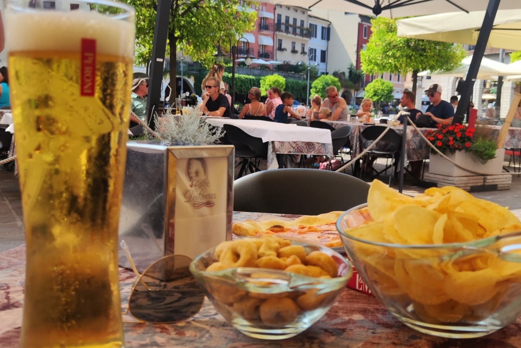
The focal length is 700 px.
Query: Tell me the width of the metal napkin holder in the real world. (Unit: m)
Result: Approximately 0.11 m.
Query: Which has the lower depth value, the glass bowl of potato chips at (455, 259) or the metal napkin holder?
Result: The glass bowl of potato chips.
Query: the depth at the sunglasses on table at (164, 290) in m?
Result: Approximately 0.55 m.
